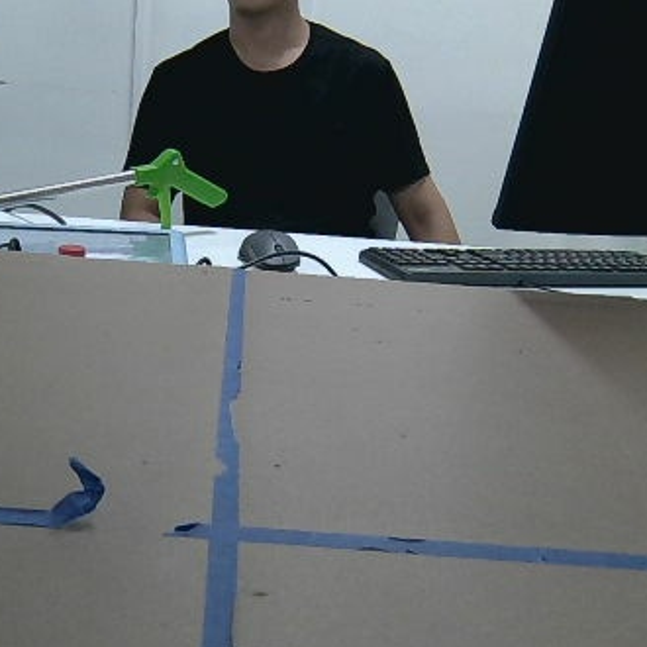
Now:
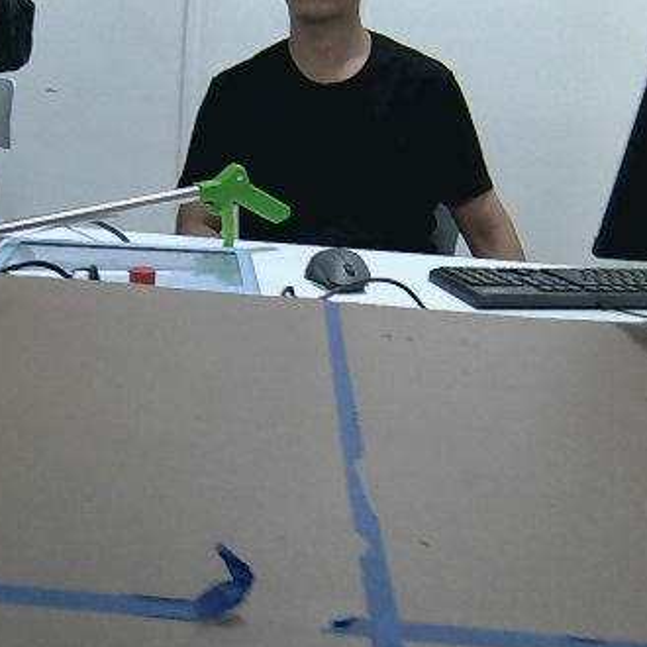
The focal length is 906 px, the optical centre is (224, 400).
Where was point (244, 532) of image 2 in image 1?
[111, 457]
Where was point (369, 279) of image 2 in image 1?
[295, 257]
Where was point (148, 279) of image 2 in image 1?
[76, 257]
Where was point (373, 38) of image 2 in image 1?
[312, 28]
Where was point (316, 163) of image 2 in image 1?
[257, 151]
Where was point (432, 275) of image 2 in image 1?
[361, 255]
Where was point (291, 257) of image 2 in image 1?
[225, 240]
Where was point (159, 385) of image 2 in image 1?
[56, 339]
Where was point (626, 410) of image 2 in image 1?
[497, 360]
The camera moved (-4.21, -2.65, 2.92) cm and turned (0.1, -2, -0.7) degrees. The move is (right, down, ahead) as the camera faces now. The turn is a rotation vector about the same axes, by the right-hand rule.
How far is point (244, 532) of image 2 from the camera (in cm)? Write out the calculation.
In image 1: (111, 457)
Lens distortion: small
With the camera's turn undone = (111, 457) rotated by (-0.1, 2, 0.7) degrees = (142, 457)
Parallax in x = 142 - 244 = -102 px
Pixels from centre = 142 - 224 = -82 px
Depth = (focal length * move right - pixels from centre * move ahead) / parallax = (906 * (-4.21) - (-82) * 2.92) / (-102) = (-3814.26 - (-239.44)) / (-102) = -3574.82 / (-102) = 35.0 cm
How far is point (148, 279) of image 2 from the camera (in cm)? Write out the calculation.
In image 1: (76, 257)
Lens distortion: small
With the camera's turn undone = (76, 257) rotated by (-0.1, 2, 0.7) degrees = (110, 258)
Parallax in x = 110 - 148 = -38 px
Pixels from centre = 110 - 224 = -114 px
Depth = (focal length * move right - pixels from centre * move ahead) / parallax = (906 * (-4.21) - (-114) * 2.92) / (-38) = (-3814.26 - (-332.88)) / (-38) = -3481.38 / (-38) = 91.6 cm
